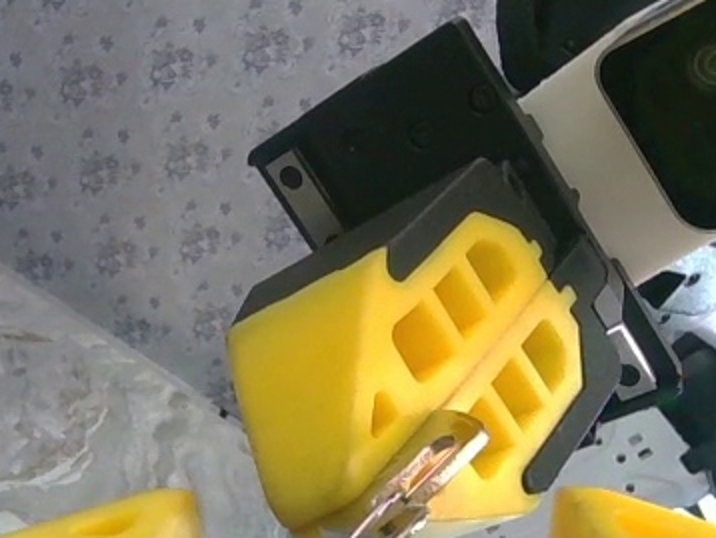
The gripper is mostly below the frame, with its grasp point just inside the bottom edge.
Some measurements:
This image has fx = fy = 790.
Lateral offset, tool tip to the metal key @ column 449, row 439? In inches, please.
0.4 in right
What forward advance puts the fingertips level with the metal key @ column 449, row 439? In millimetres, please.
~21 mm
